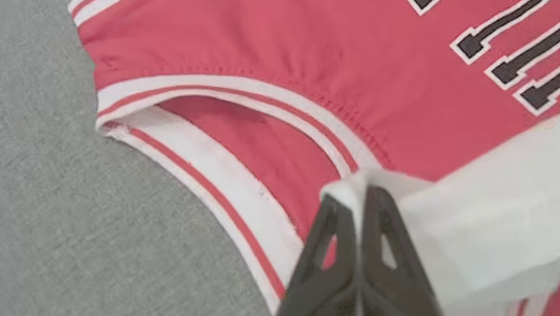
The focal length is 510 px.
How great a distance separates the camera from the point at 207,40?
0.774ft

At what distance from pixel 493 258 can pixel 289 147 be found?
11.2cm

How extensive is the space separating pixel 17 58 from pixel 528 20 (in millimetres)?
251

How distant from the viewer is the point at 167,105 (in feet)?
0.765

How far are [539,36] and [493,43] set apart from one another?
0.060ft

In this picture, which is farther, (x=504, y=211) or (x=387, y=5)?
(x=387, y=5)

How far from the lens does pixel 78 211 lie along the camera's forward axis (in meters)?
0.228

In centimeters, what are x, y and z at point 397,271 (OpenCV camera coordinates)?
(1.9, 1.8, 8.1)

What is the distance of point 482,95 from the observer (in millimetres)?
190

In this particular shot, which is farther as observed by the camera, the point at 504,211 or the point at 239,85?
the point at 239,85

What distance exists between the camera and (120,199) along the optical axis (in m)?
0.223

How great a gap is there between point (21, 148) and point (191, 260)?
0.107 metres

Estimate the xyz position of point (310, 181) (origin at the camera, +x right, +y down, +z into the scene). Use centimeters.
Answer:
(1.2, 0.9, 19.8)

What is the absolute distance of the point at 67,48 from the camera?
0.273 m

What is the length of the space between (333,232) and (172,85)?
0.497 feet

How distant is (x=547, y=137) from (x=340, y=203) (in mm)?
61

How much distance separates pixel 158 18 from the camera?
24.9cm

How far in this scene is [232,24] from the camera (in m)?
0.238

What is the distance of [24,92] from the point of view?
0.879ft

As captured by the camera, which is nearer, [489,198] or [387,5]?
[489,198]

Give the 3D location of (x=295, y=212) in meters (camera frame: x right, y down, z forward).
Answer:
(0.006, 0.021, 0.196)
